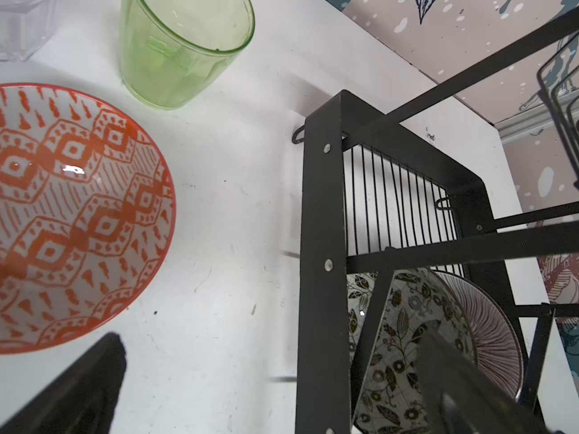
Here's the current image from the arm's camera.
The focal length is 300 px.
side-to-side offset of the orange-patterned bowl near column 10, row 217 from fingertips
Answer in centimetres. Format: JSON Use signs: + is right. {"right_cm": -14.1}
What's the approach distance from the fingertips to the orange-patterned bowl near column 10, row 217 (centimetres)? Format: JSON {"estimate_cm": 7.9}
